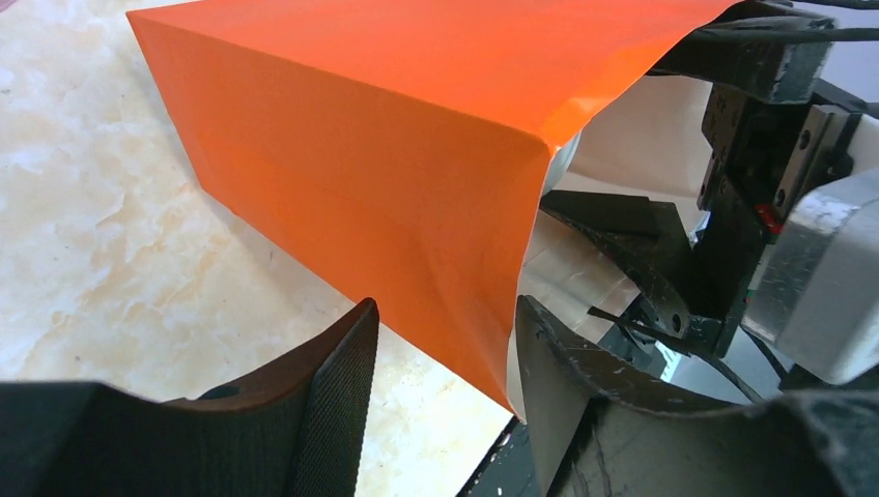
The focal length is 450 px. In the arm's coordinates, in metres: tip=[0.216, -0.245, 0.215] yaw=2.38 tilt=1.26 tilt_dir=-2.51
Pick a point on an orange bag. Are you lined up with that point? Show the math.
Orange bag: at (376, 116)
Spot straight below the gripper: (446, 306)
Error right in the picture ≈ -0.036 m
Error up in the picture ≈ 0.050 m
Picture right, in the arm's axes = (cos(yaw), sin(yaw)) = (cos(2.38), sin(2.38)) = (-0.724, 0.690)
Picture up, in the arm's axes = (-sin(yaw), cos(yaw)) = (-0.690, -0.724)
Move = error right × picture right + error up × picture up = -0.036 × (-0.724, 0.690) + 0.050 × (-0.690, -0.724) = (-0.008, -0.061) m
Target = tip + move = (0.216, -0.245) + (-0.008, -0.061) = (0.208, -0.306) m
Distance to move = √((-0.008)² + (-0.061)²) = 0.062 m
Lined up (within 0.02 m)? 0.062 ≥ 0.02, so no
